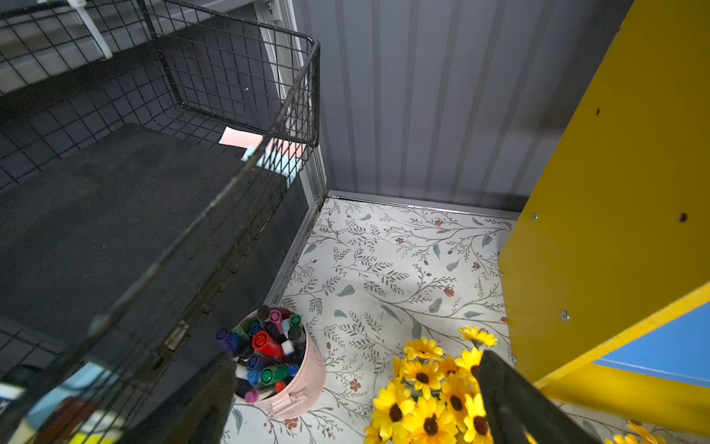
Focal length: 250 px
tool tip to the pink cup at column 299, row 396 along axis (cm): 10
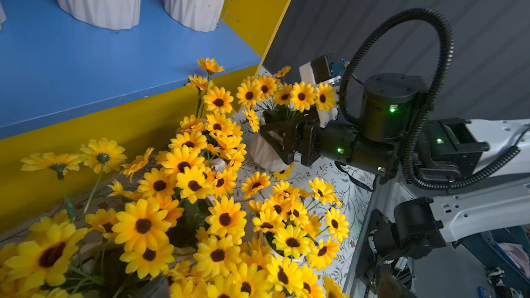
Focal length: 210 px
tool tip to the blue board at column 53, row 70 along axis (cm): 16
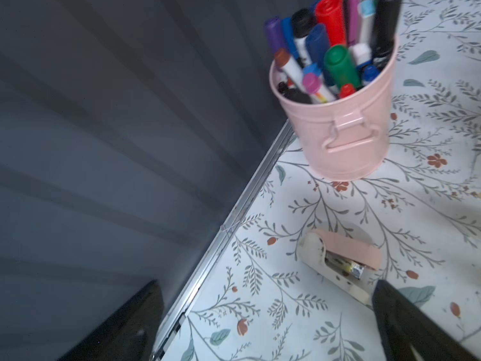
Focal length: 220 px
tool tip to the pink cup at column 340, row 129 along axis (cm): 9
